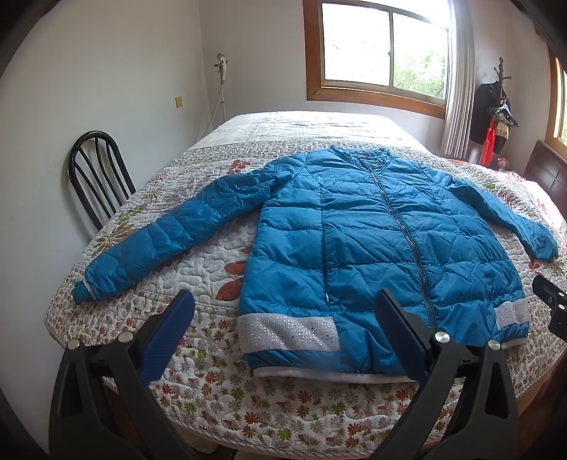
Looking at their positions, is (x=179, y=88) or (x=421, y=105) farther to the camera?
(x=421, y=105)

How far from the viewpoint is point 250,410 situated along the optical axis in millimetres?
158

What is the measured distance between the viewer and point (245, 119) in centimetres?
112.4

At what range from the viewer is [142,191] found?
54.0 centimetres

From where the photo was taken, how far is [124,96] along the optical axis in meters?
0.82

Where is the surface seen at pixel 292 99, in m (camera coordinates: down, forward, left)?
(-1.235, 1.741, -0.075)

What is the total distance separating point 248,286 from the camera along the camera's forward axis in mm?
231

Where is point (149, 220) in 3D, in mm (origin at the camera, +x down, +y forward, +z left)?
(-27, 426, 307)

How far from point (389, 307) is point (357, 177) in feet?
1.38

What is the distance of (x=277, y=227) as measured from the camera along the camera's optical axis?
0.33 m

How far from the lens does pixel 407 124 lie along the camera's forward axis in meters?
1.72

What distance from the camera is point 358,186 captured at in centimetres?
42.5

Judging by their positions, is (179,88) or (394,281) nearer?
(394,281)

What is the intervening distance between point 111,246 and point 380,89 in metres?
2.30

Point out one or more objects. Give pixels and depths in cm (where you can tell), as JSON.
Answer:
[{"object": "blue quilted jacket", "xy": [372, 248], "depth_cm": 26.9}, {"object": "floral quilt", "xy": [219, 385], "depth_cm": 17.8}, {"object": "black chair", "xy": [95, 176]}]

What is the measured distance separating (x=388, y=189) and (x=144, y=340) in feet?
1.53

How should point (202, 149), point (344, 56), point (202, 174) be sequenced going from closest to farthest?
point (202, 174) < point (202, 149) < point (344, 56)

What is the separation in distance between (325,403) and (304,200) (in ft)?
1.03
